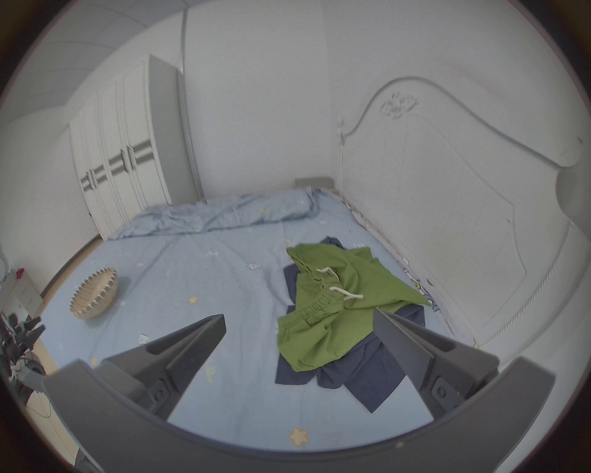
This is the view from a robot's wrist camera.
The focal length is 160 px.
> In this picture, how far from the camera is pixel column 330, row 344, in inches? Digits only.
11.0
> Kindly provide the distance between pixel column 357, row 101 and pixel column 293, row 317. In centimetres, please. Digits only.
108.0
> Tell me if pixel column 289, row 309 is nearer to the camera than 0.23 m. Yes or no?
No.
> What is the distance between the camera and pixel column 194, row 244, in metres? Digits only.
0.697
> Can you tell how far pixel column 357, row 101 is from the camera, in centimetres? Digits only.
69.9
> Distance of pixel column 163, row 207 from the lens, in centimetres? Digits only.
115.4
